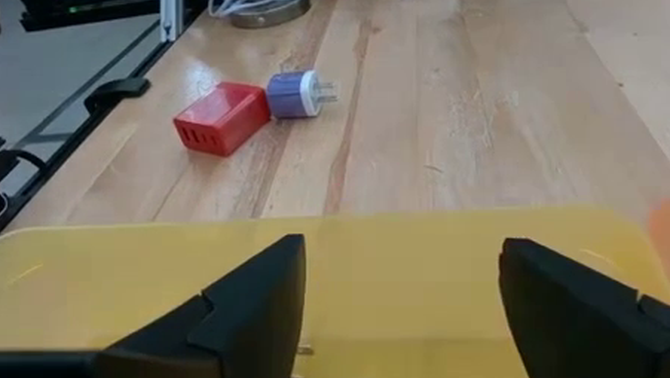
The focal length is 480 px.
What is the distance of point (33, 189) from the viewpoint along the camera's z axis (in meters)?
0.36

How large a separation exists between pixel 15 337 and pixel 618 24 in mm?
461

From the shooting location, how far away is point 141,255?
20.5cm

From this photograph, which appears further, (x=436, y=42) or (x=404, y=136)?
(x=436, y=42)

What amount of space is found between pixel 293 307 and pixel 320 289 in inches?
4.31

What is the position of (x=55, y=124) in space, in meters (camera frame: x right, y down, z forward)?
(-1.370, -0.319, 2.399)

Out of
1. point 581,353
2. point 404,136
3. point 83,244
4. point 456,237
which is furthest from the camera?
point 404,136

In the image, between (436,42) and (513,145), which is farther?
(436,42)

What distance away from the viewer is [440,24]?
451 mm

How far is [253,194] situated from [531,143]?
6.93 inches

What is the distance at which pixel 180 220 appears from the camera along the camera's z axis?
300mm

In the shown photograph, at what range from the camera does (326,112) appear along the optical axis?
0.37 meters

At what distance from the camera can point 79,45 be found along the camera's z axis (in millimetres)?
3192

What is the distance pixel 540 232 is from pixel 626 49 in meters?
0.27

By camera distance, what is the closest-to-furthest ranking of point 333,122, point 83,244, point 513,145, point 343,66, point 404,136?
point 83,244, point 513,145, point 404,136, point 333,122, point 343,66

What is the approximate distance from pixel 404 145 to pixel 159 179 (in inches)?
6.71

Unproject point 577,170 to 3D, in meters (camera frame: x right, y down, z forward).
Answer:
(0.137, -0.011, 0.266)

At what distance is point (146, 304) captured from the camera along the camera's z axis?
221 millimetres

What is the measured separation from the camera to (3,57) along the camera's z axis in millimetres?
3258

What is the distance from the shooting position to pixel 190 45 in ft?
1.73

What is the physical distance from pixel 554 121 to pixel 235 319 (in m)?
0.29

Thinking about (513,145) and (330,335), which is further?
(513,145)

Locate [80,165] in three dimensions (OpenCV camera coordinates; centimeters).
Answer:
(-19.2, -1.8, 37.1)
